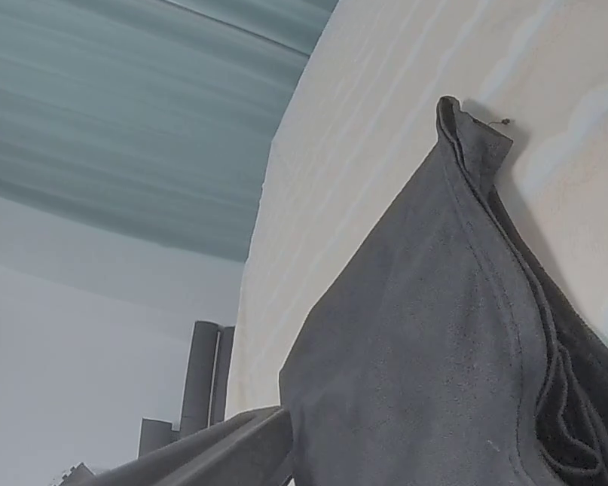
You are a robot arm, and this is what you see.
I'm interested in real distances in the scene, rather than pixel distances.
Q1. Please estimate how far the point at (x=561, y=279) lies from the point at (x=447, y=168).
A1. 8.4 cm

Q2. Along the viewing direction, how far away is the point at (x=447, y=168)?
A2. 18.4 cm

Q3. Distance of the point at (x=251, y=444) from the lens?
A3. 8.7 cm

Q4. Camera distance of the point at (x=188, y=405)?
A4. 228.1 cm

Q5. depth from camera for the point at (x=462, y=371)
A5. 14.5 cm

